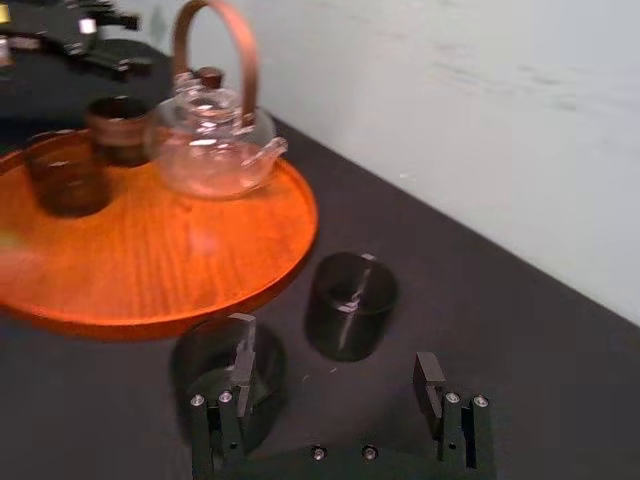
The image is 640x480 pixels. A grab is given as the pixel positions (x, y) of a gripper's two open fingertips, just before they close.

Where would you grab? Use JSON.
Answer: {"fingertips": [[297, 289], [402, 324]]}

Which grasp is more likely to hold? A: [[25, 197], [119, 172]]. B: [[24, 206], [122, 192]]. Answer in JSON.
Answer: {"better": "A", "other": "slips"}

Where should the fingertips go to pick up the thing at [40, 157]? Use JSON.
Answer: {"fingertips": [[14, 180], [116, 169]]}

